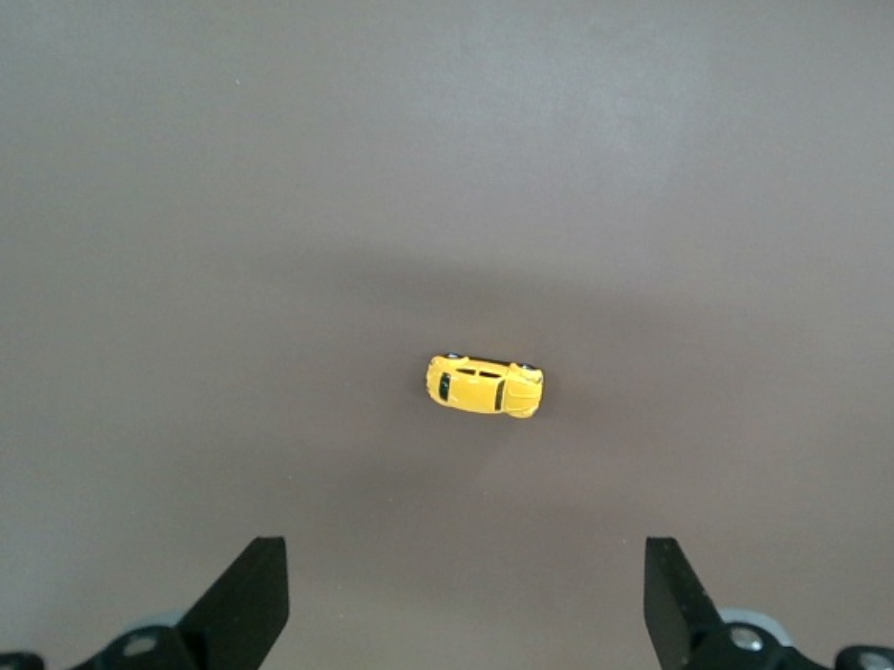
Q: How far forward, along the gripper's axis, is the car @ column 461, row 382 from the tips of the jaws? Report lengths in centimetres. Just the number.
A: 37.0
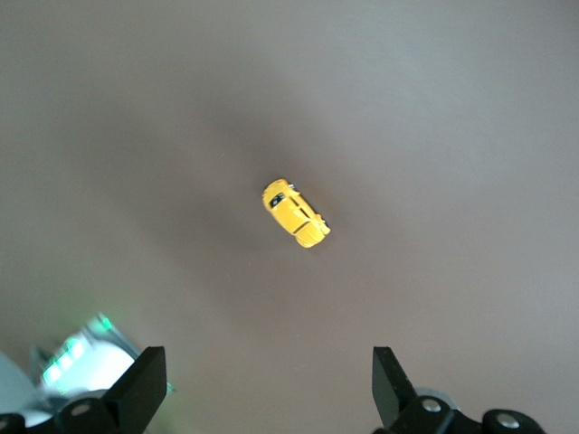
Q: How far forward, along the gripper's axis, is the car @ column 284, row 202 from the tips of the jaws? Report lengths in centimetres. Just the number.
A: 31.0
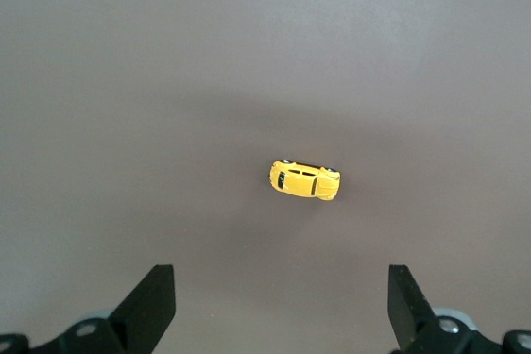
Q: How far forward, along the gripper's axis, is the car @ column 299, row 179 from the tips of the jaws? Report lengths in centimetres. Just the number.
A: 36.9
